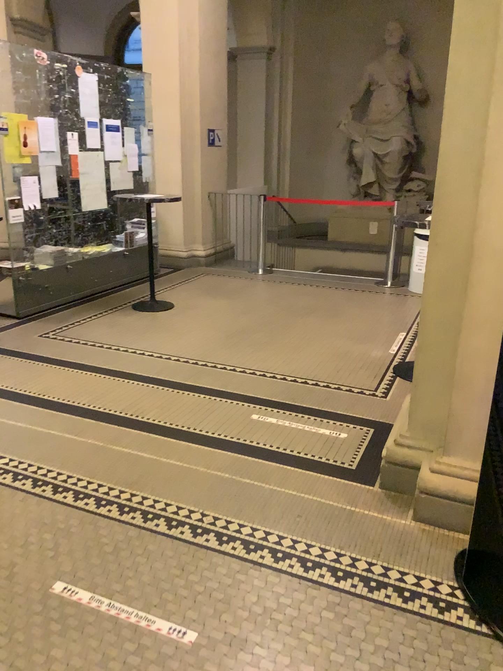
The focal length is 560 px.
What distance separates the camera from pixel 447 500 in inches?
92.8

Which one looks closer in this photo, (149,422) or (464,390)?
(464,390)

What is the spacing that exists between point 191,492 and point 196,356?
1803 mm

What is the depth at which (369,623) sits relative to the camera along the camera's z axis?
1893 millimetres

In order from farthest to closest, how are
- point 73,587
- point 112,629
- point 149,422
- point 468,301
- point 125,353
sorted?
point 125,353 > point 149,422 > point 468,301 > point 73,587 > point 112,629

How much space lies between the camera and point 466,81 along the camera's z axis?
215 centimetres

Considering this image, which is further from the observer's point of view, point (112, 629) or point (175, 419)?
point (175, 419)

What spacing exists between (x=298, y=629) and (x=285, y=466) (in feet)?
3.31

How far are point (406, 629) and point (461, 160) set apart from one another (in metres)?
1.75

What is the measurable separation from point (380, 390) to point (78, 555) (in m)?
2.21

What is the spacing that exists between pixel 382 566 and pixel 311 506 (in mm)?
455

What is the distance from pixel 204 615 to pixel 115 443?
1.32m

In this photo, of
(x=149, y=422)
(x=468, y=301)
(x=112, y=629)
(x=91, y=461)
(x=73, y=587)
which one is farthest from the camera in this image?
(x=149, y=422)

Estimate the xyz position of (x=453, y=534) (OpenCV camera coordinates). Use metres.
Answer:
(0.85, 0.86, 2.33)

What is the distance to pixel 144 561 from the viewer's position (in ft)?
7.12

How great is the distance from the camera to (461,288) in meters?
2.34

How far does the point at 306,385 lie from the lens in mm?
3834

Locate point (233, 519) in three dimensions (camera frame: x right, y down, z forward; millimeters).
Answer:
(-75, 829, 2424)

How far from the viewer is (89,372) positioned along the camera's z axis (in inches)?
158

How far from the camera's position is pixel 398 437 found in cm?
269

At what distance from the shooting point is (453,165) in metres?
2.25

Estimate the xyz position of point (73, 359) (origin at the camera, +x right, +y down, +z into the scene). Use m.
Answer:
(-1.35, 0.24, 4.24)
